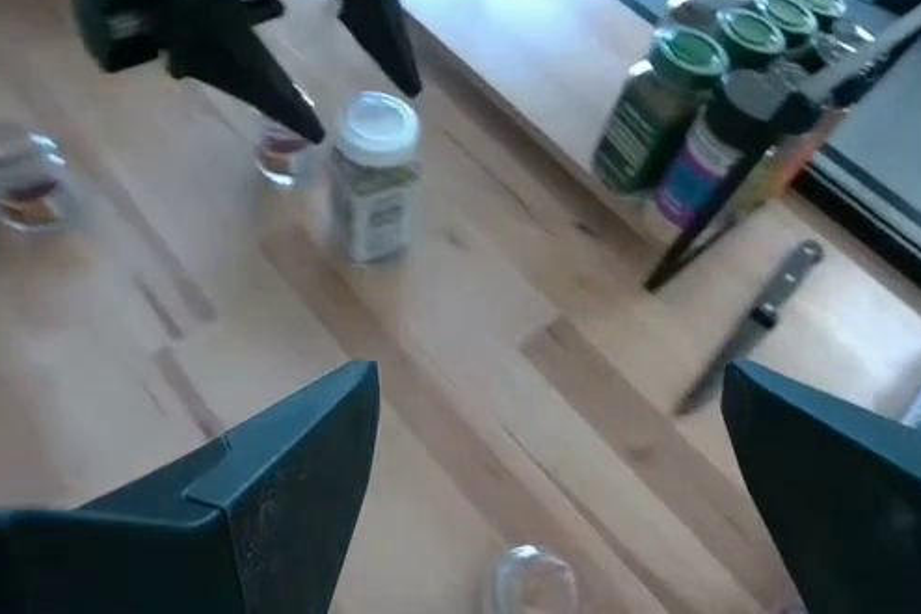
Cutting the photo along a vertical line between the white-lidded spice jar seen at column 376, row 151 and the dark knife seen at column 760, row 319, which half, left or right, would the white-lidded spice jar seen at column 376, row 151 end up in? Left.
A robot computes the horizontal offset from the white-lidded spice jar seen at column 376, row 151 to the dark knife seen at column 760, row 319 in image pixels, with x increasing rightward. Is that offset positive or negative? Positive.
